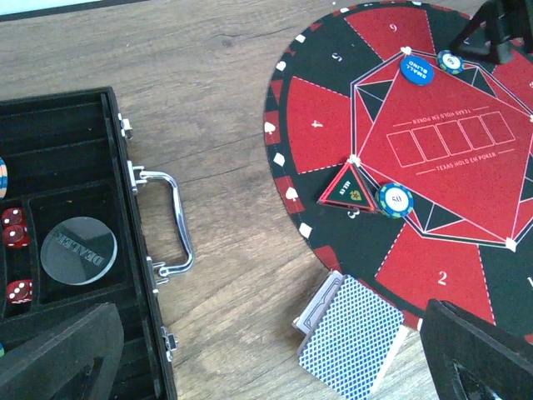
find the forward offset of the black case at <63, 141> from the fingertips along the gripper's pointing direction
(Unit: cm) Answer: ~24.8 centimetres.
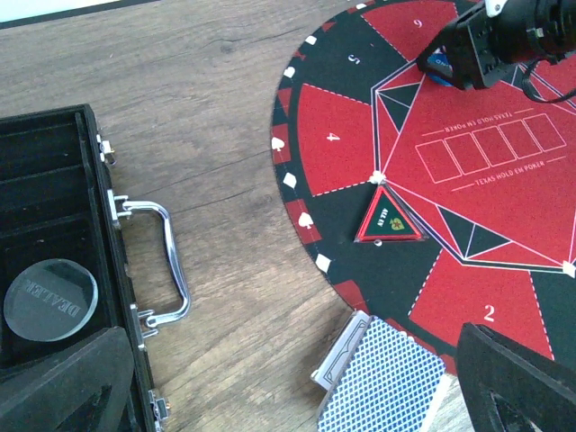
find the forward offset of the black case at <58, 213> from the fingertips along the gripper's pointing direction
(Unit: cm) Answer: ~19.3 centimetres.
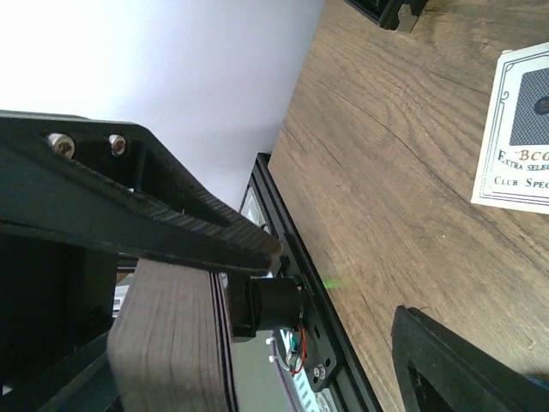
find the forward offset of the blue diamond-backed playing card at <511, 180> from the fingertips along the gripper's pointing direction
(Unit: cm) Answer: ~10.4 centimetres.
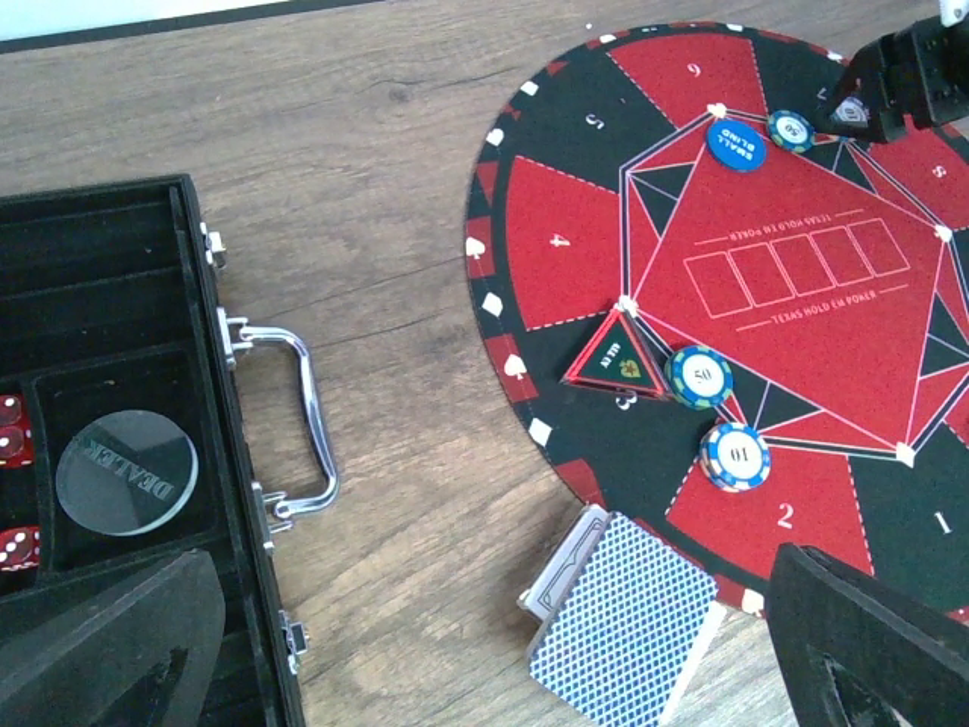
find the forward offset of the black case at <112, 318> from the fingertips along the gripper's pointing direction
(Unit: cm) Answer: ~22.4 centimetres.
